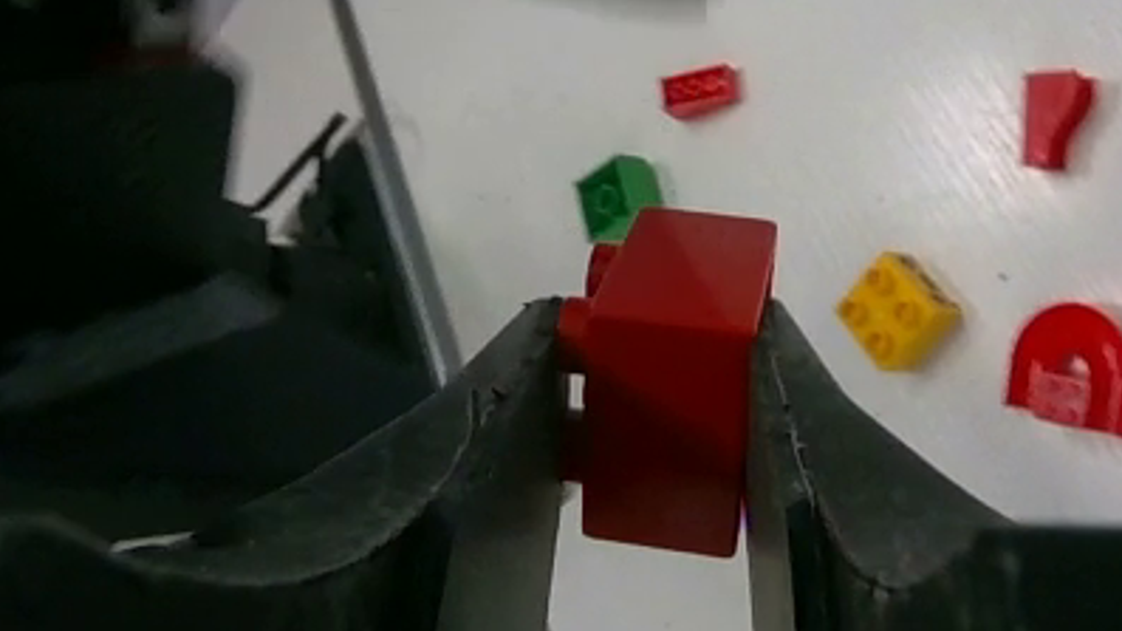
> Seen from the camera, does reaching the green brick @ (606, 202) from its right put the hand between the yellow brick @ (894, 309) and the green brick @ (606, 202)?
(A) yes
(B) no
(A)
> Suppose the wrist-camera picture is spun 180 degrees. Of the yellow brick @ (894, 309) or the green brick @ (606, 202), which ends up closer to the image's bottom?
(A) the green brick
(B) the yellow brick
(A)
> If I poke the right side of the green brick @ (606, 202), as seen in the image, does it move closer to the yellow brick @ (894, 309)?
(A) yes
(B) no
(B)
> If this image were a map with north pointing down, which of the green brick @ (606, 202) or the yellow brick @ (894, 309) would lie further north?
(A) the green brick
(B) the yellow brick
(B)
